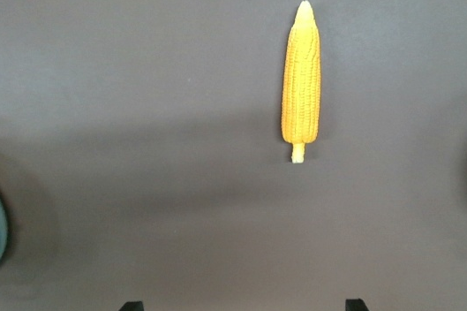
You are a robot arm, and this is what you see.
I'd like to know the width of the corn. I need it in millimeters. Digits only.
49
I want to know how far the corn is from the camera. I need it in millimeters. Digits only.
445
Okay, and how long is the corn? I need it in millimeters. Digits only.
213
